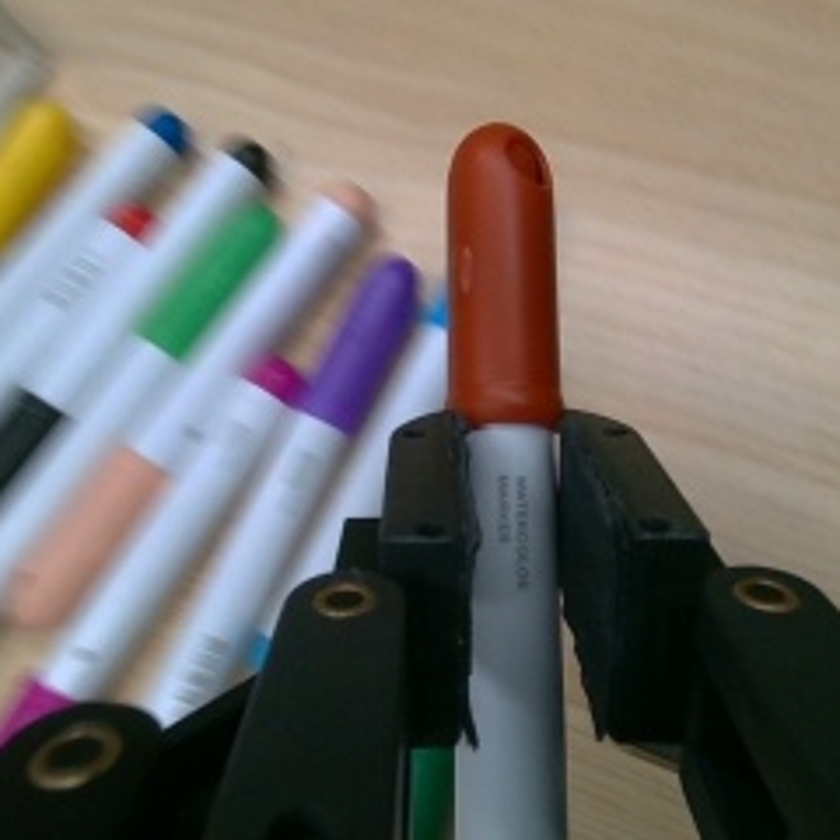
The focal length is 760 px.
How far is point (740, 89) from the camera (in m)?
0.21
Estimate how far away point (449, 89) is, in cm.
22.4
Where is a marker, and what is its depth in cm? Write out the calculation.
Pixel: (246, 568)
Edge pixels: (257, 478), (313, 507)
Size in pixels = √((313 - 257)² + (507 - 478)²) = 63 px
Actual size ≈ 1.5 cm
Distance = focal length × actual size / size in pixels = 760 × 1.5 / 63 = 18.1 cm
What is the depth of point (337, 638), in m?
0.07
